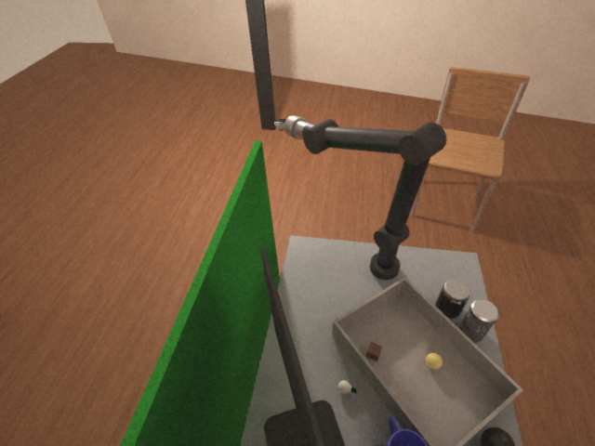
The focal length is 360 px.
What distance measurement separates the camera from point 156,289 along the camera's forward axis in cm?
208.5

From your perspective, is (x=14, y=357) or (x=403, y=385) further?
(x=14, y=357)

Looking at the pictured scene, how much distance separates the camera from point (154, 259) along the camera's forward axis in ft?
7.360

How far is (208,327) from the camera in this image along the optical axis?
73.6 centimetres

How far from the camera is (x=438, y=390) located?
0.887 meters

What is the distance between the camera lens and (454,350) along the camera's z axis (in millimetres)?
956

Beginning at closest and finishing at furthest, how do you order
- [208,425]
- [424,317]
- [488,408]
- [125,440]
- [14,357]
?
[125,440], [208,425], [488,408], [424,317], [14,357]

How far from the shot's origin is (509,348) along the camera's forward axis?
1752mm

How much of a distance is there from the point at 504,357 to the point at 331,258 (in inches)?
45.79

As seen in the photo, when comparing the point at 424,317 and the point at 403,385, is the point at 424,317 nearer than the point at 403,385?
No

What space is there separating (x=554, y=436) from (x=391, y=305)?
110.8cm

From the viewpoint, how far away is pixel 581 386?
161.6 cm

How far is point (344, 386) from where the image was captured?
2.877 ft

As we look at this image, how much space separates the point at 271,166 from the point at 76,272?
154.3cm

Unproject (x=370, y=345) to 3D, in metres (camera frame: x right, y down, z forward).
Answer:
(0.194, 0.325, 0.944)

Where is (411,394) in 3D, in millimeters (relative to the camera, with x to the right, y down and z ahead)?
(283, 427, 883)

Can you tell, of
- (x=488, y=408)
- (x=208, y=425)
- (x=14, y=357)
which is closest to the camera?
(x=208, y=425)

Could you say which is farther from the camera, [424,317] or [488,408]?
[424,317]

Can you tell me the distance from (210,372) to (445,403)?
57.0cm

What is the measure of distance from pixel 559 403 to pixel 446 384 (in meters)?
1.104

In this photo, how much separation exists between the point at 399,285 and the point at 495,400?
35.4cm

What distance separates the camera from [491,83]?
202.3 centimetres

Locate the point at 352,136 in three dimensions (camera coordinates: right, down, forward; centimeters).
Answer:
(13.6, -21.4, 87.5)
